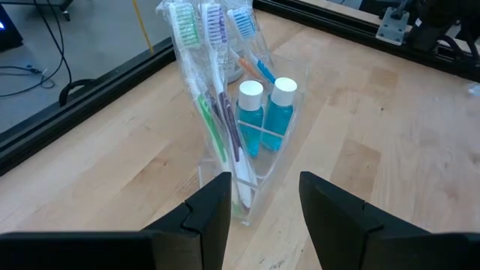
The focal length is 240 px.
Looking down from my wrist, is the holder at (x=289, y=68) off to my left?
no
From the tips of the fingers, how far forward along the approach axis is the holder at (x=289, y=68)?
34.2 centimetres
